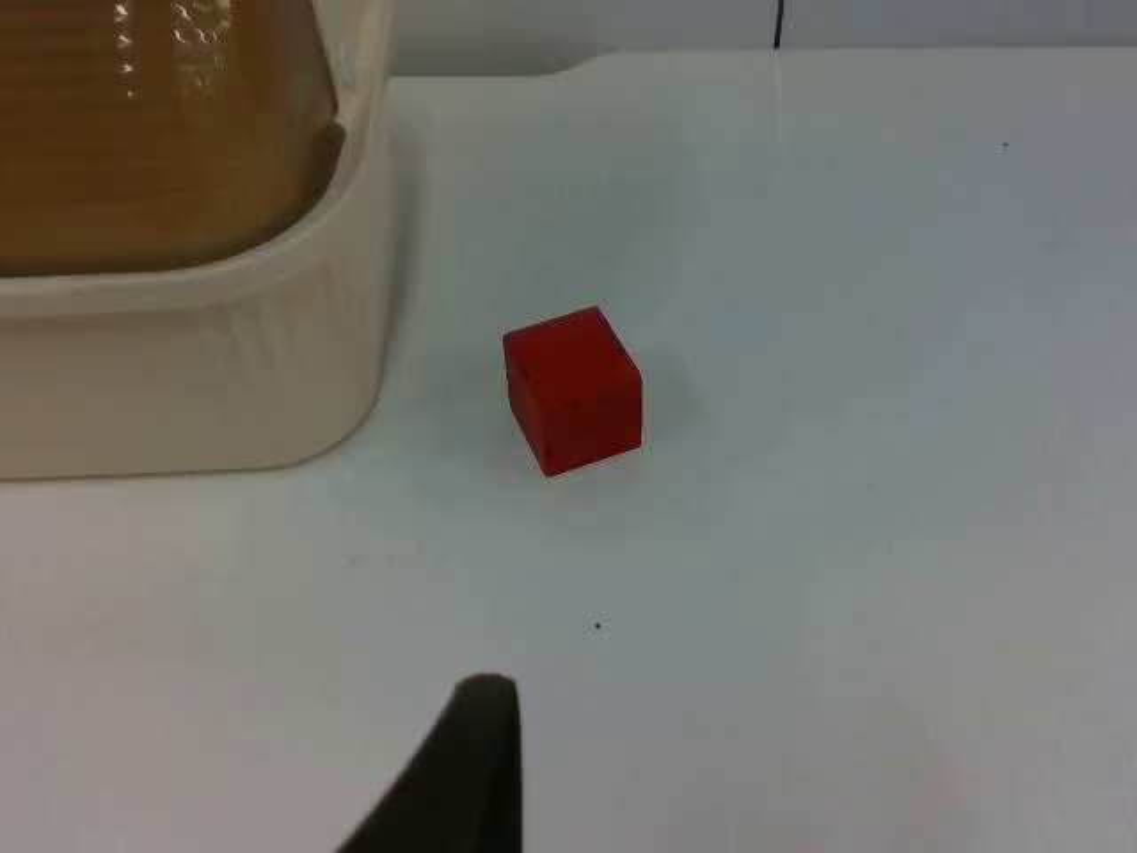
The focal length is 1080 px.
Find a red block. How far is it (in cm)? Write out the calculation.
Position in the image: (571, 372)
Endpoints: (551, 320), (599, 460)
Size in the image = √((599 − 551)² + (460 − 320)²) = 148 px
Physical size ≈ 6.8 cm
Depth = focal length × physical size ÷ size in the image = 1080 × 6.8 ÷ 148 = 49.6 cm
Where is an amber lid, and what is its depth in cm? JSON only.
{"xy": [167, 141], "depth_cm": 38.7}
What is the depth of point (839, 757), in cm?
40.6
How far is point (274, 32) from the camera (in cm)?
41.2
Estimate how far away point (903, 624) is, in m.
0.44
